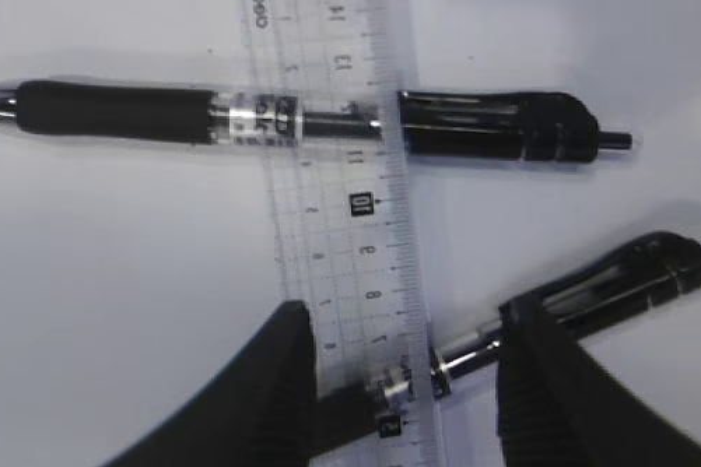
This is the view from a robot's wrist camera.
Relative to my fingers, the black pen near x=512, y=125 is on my right.
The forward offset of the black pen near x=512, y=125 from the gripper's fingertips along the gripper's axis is 4.2 centimeters.
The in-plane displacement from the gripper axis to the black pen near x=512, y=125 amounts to 2.5 centimeters right and 2.1 centimeters up.
